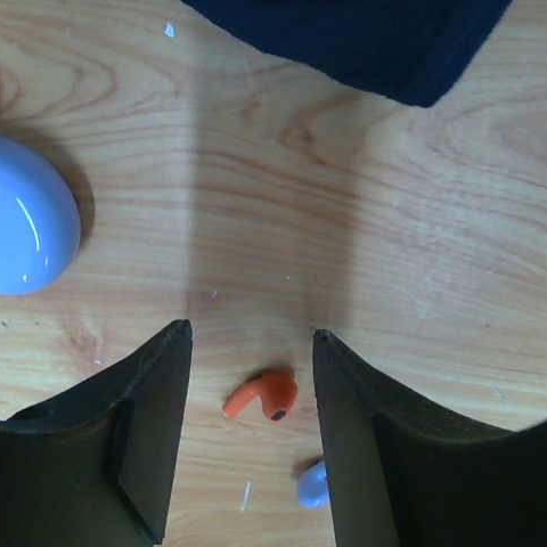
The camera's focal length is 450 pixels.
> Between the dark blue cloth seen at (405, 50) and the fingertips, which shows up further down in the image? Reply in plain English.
The fingertips are further down in the image.
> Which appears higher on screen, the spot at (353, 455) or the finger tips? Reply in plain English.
In the photo, the finger tips appear higher than the spot at (353, 455).
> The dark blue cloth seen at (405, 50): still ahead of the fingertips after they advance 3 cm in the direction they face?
No.
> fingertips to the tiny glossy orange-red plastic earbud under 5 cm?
Yes.
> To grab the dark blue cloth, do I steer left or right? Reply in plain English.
For the dark blue cloth, it's right.
